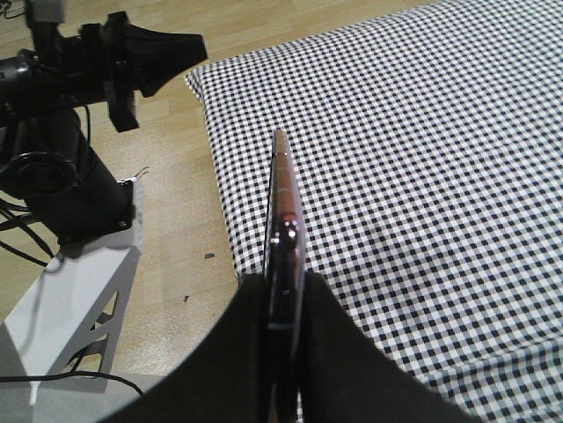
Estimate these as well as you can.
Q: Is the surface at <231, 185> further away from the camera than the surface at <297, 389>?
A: Yes.
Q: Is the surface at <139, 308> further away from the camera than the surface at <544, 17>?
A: Yes.
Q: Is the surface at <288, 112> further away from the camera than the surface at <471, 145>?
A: Yes.
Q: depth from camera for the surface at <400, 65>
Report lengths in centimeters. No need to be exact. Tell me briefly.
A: Depth: 106 cm.
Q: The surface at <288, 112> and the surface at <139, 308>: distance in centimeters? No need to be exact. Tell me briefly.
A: 78 cm or so.
